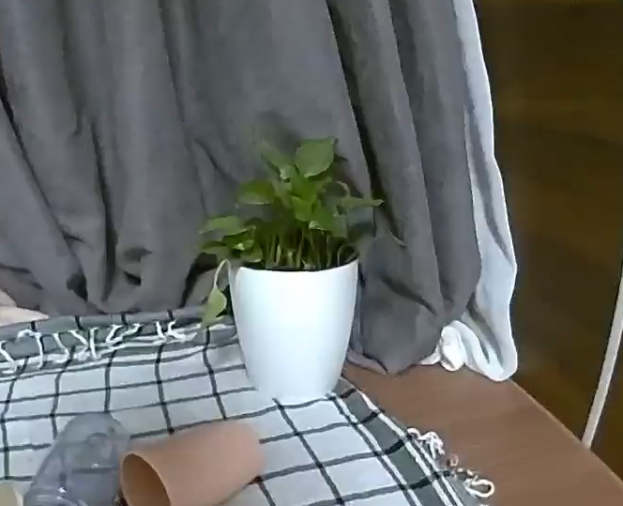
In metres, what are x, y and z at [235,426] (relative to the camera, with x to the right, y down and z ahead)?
(-0.063, 0.149, 0.478)

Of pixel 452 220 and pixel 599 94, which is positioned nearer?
pixel 599 94

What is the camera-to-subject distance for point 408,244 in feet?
2.153

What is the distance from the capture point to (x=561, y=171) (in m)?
0.584

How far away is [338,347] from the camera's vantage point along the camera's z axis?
0.631 m

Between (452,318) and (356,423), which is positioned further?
(452,318)

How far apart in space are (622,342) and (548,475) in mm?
151

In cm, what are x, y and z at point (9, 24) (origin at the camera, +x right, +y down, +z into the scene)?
(-32.1, -28.1, 56.5)

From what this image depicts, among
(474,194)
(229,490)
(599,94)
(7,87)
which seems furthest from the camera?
(474,194)

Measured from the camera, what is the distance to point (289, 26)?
62.6 centimetres

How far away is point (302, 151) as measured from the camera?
0.639 m

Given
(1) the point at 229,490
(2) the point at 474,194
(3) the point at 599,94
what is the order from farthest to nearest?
(2) the point at 474,194 > (3) the point at 599,94 > (1) the point at 229,490

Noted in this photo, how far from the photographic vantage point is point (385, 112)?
622 mm

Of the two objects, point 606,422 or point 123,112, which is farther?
point 123,112

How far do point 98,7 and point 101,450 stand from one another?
51.2 cm

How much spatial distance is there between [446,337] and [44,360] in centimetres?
51.9

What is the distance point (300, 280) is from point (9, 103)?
39.9cm

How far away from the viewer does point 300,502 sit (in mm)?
464

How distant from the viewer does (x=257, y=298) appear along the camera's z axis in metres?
0.583

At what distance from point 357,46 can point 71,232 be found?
0.415m

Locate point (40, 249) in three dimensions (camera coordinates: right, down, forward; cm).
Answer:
(-33.6, -1.4, 67.2)

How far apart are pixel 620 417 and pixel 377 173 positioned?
37.9cm

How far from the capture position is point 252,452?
0.470 meters
